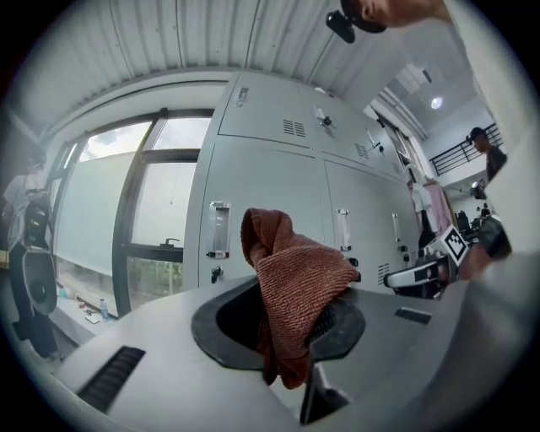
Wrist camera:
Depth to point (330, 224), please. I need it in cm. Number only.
29.6
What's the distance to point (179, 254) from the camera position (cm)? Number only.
77.5
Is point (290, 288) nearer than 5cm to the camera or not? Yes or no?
no
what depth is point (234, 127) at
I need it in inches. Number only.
11.4
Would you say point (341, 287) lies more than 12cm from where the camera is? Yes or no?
no
